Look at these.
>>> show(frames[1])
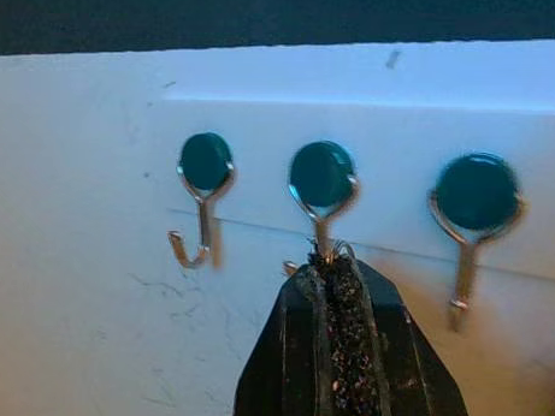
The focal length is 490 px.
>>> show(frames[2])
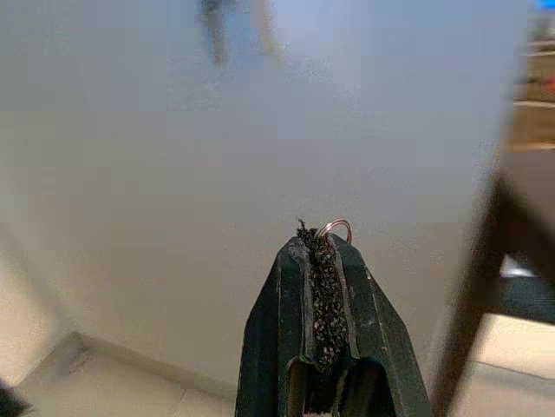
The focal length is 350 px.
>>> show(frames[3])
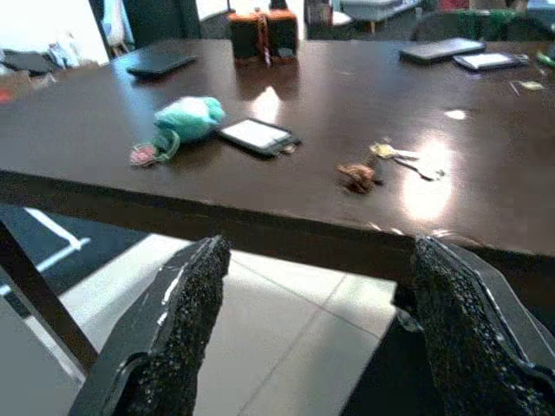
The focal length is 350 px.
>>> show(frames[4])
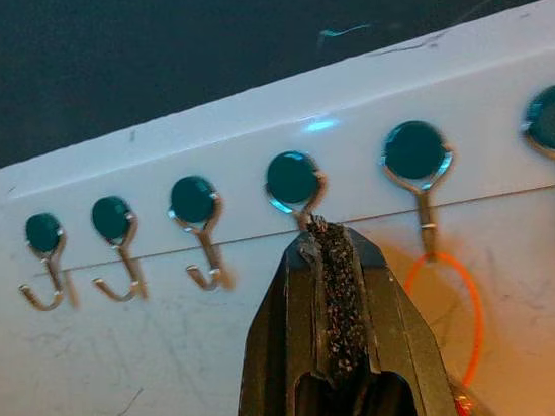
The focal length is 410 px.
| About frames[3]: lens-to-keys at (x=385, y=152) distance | 393 millimetres |
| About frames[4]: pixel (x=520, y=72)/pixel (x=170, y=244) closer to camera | Pixel (x=520, y=72) |
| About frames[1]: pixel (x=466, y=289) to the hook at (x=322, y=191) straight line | 46 millimetres |
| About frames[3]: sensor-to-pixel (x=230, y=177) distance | 378 millimetres |
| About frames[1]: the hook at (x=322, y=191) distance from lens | 138 millimetres |
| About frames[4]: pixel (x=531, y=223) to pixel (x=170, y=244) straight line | 129 millimetres |
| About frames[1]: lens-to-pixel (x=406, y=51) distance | 124 millimetres |
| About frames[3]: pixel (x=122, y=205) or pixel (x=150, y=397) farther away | Pixel (x=122, y=205) |
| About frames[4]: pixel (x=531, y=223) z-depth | 120 millimetres |
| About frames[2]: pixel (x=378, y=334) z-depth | 71 millimetres |
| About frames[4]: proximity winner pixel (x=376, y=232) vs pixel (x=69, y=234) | Pixel (x=376, y=232) |
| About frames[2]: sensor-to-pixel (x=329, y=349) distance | 69 millimetres |
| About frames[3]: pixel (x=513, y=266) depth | 259 millimetres |
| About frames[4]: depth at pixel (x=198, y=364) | 178 millimetres |
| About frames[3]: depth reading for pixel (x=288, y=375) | 934 millimetres |
